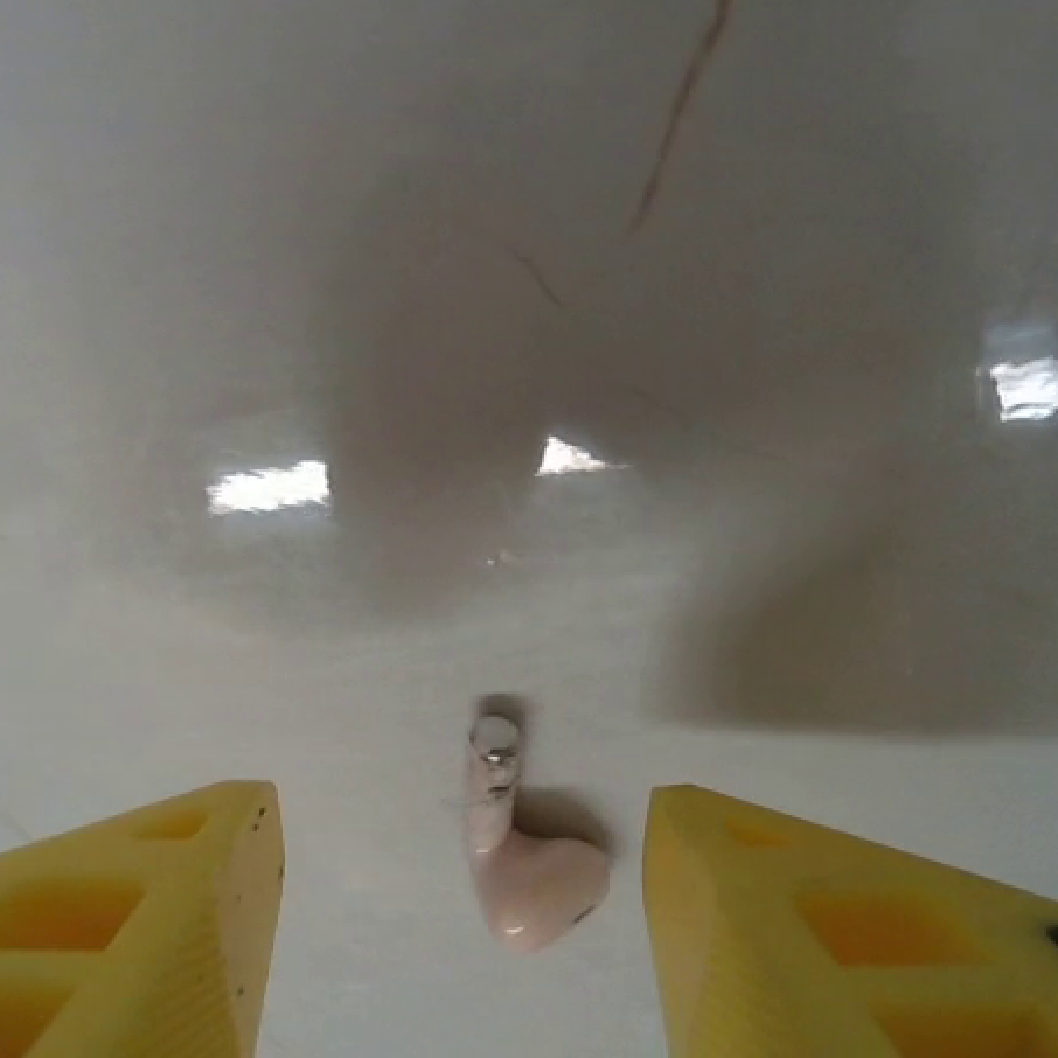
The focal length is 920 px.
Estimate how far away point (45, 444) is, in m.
0.10
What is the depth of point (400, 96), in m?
0.07
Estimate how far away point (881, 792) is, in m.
0.10
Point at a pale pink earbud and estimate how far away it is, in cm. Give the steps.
Pixel: (536, 884)
Opposite edges: (467, 774), (571, 926)
Size in pixels = sqrt((571 - 467)^2 + (926 - 774)^2) = 184 px
Physical size ≈ 2.2 cm
Distance = focal length * physical size / size in pixels = 920 * 2.2 / 184 = 11.0 cm
